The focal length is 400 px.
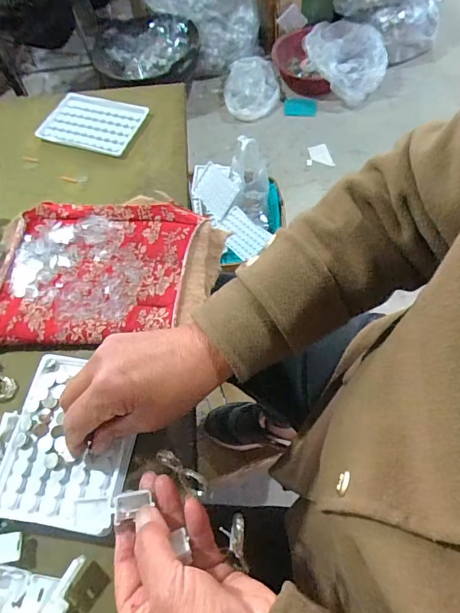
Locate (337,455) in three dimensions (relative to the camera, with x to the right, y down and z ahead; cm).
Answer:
(7.0, 9.7, 26.1)

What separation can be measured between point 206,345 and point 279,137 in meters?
1.39

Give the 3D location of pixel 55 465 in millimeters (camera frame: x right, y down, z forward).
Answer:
(-136, 124, 315)

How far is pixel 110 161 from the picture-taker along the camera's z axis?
0.51 meters

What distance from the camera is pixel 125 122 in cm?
53.8

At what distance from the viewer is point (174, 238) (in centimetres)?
42.8

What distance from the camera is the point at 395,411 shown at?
0.792ft

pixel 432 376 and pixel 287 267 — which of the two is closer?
pixel 432 376

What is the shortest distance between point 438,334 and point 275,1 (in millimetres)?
1921

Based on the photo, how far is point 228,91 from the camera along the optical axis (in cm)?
163.9

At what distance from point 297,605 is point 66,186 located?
0.48 metres

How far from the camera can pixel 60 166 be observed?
19.99 inches

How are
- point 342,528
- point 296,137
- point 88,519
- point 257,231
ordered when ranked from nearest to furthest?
point 342,528 < point 88,519 < point 257,231 < point 296,137

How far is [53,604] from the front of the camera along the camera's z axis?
0.28 metres

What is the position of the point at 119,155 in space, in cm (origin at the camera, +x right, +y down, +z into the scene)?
(-14.0, -19.2, 51.3)

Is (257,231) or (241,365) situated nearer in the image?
(241,365)

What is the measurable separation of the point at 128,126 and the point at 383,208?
1.245 ft

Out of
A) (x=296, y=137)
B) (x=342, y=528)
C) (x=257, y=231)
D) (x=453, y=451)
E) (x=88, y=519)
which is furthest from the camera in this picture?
(x=296, y=137)

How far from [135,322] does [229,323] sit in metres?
0.13

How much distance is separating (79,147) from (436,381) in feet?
1.66

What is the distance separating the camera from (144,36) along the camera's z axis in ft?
5.01

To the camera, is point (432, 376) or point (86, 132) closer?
point (432, 376)

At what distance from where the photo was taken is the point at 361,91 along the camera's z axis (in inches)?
61.67
